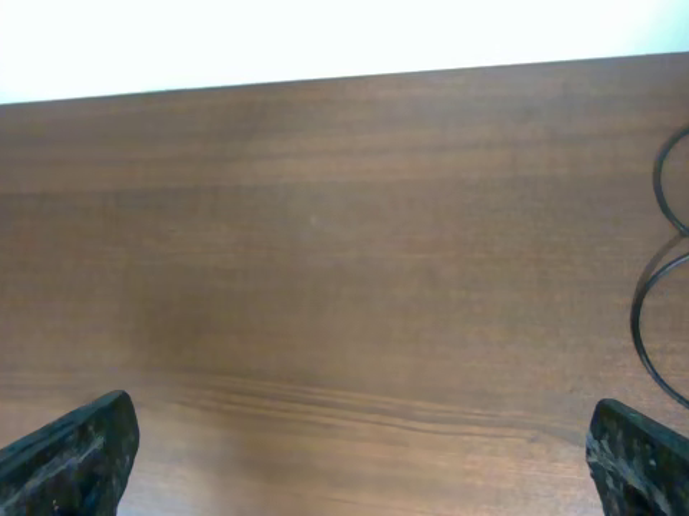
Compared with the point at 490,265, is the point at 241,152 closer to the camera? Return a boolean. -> false
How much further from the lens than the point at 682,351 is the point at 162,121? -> about 23.3 cm
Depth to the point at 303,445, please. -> about 47.7 cm
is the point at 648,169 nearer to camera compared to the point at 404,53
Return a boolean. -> true
